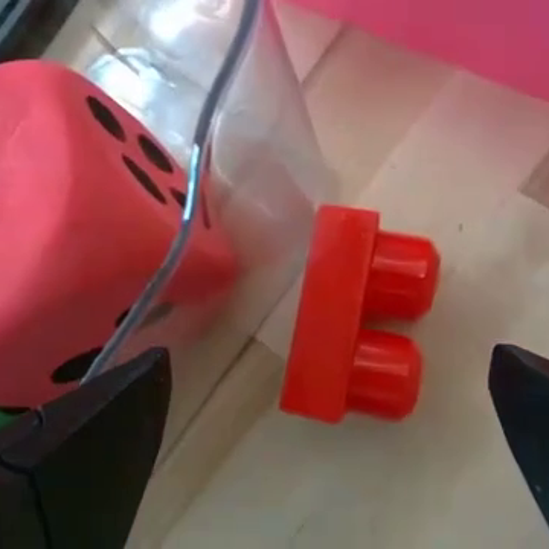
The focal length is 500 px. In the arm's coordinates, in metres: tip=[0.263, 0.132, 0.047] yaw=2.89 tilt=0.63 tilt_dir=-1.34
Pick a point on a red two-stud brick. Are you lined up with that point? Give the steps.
Red two-stud brick: at (353, 317)
Spot straight below the gripper: (365, 368)
Gap right in the image ≈ -0.002 m
Gap up in the image ≈ 0.014 m
Image right, in the arm's axes = (cos(yaw), sin(yaw)) = (cos(2.89), sin(2.89)) = (-0.969, 0.249)
Image up, in the arm's axes = (-sin(yaw), cos(yaw)) = (-0.249, -0.969)
Move = gap right * image right + gap up * image up = -0.002 * (-0.969, 0.249) + 0.014 * (-0.249, -0.969) = (-0.002, -0.014) m
Goal = tip + move = (0.263, 0.132) + (-0.002, -0.014) = (0.261, 0.118) m
Distance to move = sqrt((-0.002)^2 + (-0.014)^2) = 0.014 m
Lined up (within 0.02 m)? 0.014 < 0.02, so yes
